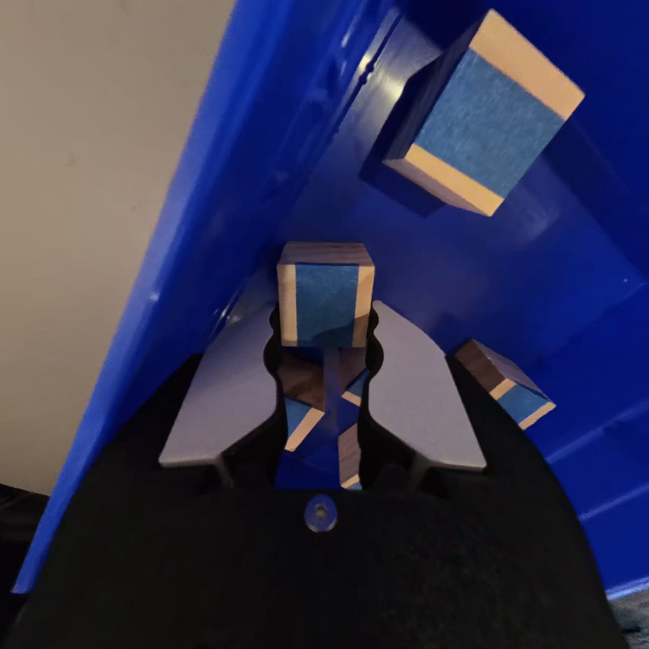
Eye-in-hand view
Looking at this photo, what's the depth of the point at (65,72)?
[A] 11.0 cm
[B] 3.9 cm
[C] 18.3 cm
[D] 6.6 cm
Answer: [A]
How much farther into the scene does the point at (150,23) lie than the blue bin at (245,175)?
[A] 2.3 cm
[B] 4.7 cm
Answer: [B]
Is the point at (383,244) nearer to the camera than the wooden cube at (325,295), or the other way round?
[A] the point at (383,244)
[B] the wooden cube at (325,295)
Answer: [B]
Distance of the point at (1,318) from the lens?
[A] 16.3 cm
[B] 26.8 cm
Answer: [A]
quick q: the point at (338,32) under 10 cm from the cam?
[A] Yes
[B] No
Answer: [A]
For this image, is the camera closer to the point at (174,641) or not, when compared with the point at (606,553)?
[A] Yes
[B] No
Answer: [A]
